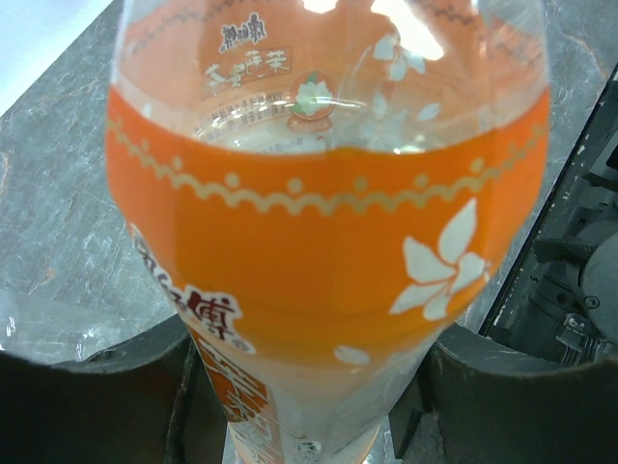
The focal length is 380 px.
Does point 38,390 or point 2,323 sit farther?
point 2,323

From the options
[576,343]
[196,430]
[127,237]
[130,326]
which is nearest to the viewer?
[196,430]

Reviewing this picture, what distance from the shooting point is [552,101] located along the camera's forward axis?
41.7 centimetres

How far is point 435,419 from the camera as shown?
78 mm

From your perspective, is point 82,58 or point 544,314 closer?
point 544,314

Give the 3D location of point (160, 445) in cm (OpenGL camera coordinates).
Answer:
(-2.8, -3.9, -6.9)

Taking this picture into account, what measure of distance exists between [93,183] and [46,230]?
0.081 meters

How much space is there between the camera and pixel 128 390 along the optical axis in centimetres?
5.7

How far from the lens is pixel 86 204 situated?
474mm

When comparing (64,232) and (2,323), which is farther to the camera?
(64,232)

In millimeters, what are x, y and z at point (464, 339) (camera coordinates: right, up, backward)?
(34, -24, -84)

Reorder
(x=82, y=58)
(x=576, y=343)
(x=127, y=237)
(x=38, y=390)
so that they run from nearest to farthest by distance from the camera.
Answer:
1. (x=38, y=390)
2. (x=576, y=343)
3. (x=127, y=237)
4. (x=82, y=58)

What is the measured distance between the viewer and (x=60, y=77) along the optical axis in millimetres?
566

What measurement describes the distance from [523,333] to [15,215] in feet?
1.923

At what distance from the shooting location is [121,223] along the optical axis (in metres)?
0.454

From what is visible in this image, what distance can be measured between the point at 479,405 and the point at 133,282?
0.431m

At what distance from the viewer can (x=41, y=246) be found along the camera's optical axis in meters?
0.463

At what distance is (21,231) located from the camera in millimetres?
476

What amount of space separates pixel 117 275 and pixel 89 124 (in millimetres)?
238

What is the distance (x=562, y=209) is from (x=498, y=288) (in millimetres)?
106

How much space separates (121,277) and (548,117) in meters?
0.510

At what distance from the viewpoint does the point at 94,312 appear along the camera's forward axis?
419 mm

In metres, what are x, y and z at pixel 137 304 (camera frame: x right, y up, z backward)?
(-0.194, -0.078, -0.414)
